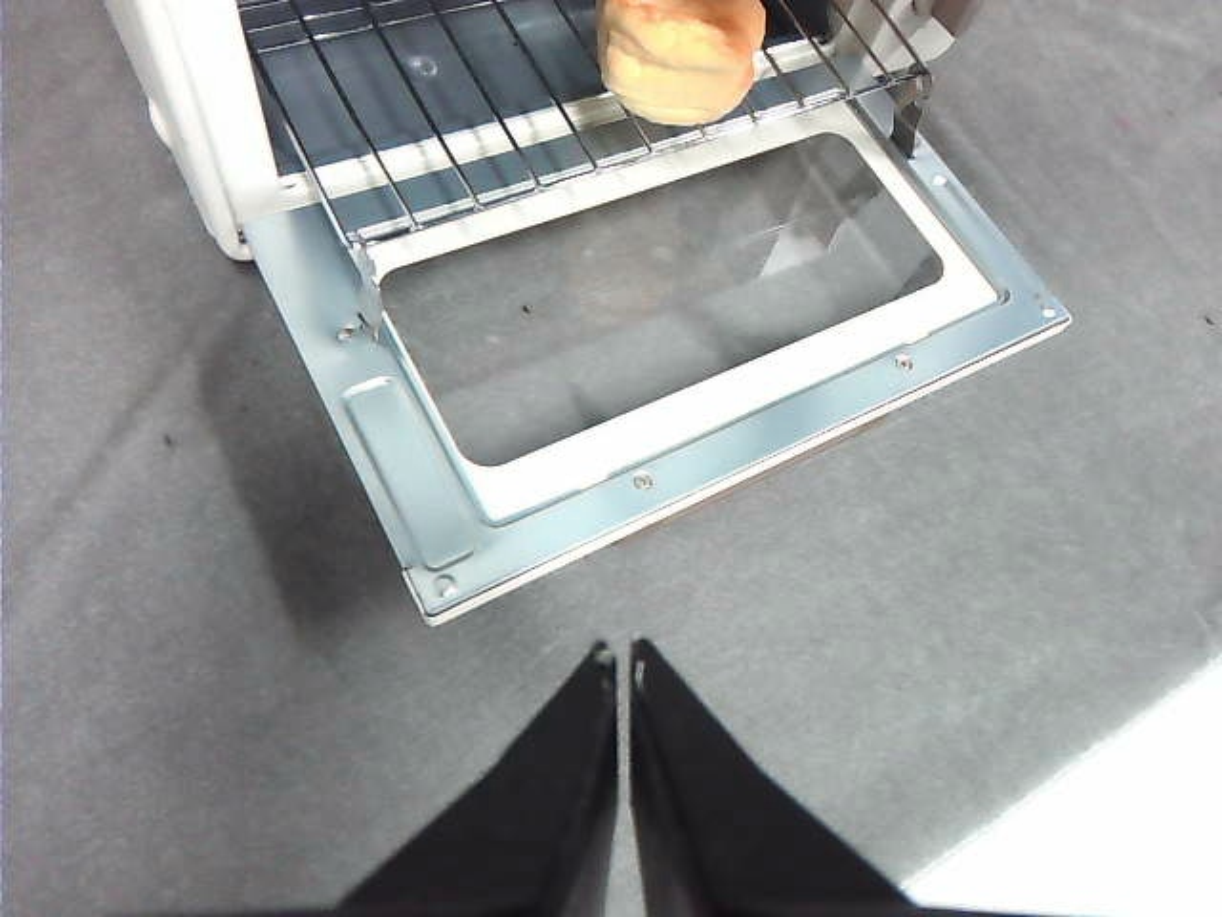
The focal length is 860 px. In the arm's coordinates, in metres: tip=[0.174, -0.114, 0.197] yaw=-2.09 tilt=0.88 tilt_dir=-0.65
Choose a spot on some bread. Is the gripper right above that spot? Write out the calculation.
Bread: pixel (676, 58)
Spot straight below the gripper: (543, 803)
Error right in the image ≈ 0.030 m
Error up in the image ≈ 0.243 m
Image right, in the arm's axes = (cos(yaw), sin(yaw)) = (cos(-2.09), sin(-2.09)) = (-0.496, -0.868)
Image up, in the arm's axes = (-sin(yaw), cos(yaw)) = (0.868, -0.496)
Move = error right × image right + error up × image up = 0.030 × (-0.496, -0.868) + 0.243 × (0.868, -0.496) = (0.196, -0.147) m
Goal = tip + move = (0.174, -0.114) + (0.196, -0.147) = (0.370, -0.261) m
Length of the move = √(0.196² + (-0.147)²) = 0.245 m
Lined up (within 0.02 m)? 0.245 ≥ 0.02, so no
